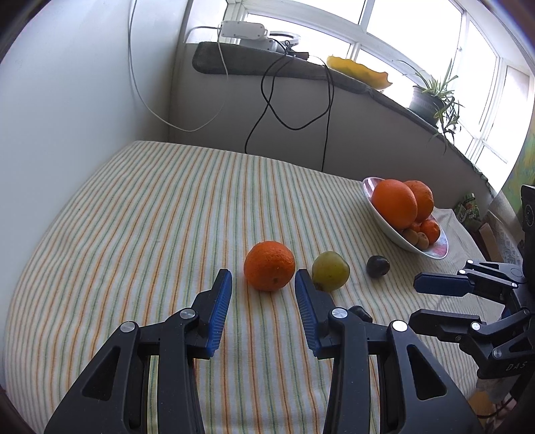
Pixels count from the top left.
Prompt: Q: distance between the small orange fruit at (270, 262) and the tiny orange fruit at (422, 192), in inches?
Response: 10.8 in.

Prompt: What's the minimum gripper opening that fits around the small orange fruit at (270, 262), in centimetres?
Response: 3.7 cm.

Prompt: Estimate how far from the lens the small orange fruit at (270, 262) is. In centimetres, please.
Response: 14.3 cm.

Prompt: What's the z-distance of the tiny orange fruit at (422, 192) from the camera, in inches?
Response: 9.7 in.

